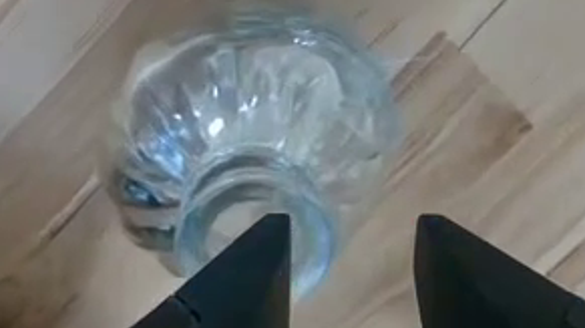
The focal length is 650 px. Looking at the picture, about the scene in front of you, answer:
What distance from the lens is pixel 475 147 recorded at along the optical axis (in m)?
0.194

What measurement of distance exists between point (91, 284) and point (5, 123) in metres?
0.054

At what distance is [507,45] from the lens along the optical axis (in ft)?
0.597

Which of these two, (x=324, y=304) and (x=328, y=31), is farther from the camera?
(x=324, y=304)

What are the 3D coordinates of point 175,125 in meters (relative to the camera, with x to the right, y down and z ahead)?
(-0.030, -0.010, 0.169)

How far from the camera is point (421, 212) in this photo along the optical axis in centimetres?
20.0

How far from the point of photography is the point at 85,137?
0.588ft

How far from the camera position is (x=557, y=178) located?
7.90 inches

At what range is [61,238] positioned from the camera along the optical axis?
0.190 meters

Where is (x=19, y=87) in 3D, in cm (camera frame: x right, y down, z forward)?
(-7.2, -2.0, 17.2)

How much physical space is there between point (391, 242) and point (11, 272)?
113 mm

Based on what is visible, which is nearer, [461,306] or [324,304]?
[461,306]

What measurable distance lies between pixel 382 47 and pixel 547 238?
0.281ft

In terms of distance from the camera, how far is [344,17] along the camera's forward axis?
6.84 inches

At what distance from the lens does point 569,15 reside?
18.1 cm

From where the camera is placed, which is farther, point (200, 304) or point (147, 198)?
point (147, 198)

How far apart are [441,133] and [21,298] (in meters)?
0.134

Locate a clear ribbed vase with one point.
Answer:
[248, 141]
